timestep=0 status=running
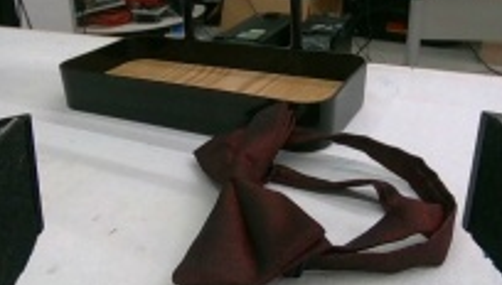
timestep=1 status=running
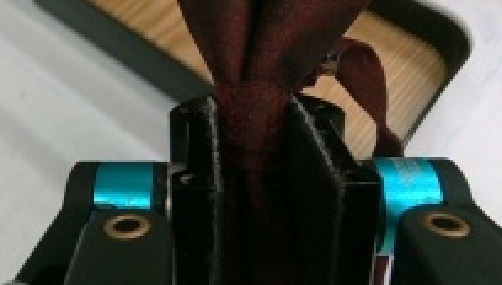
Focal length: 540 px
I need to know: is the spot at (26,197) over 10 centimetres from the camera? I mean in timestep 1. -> Yes.
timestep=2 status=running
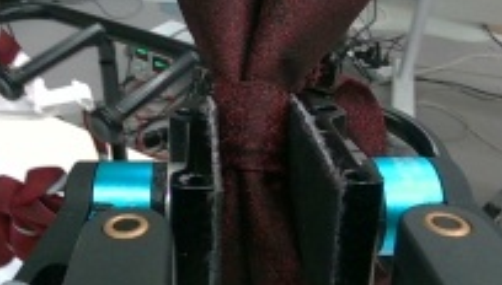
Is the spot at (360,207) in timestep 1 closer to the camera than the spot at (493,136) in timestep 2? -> Yes.
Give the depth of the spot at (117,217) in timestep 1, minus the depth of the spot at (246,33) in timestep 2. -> -2.2 centimetres.
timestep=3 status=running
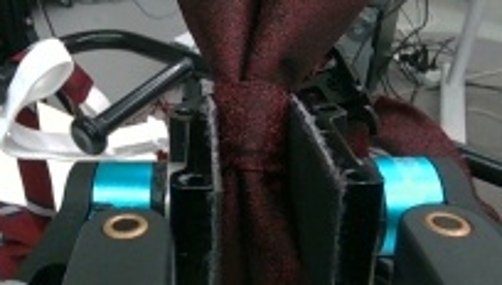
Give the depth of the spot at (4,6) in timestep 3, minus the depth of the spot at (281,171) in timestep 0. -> 100.4 centimetres.
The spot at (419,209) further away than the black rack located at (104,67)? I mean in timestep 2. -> No.
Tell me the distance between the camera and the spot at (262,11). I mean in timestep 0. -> 257.1 centimetres.
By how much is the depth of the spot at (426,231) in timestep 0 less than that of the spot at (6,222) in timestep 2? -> 5.2 centimetres.
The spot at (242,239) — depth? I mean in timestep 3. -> 8.5 centimetres.
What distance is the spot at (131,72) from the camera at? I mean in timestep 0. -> 41.3 centimetres.
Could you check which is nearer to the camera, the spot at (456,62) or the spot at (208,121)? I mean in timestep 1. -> The spot at (208,121).
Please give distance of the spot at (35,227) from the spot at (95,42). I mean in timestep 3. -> 9.1 centimetres.
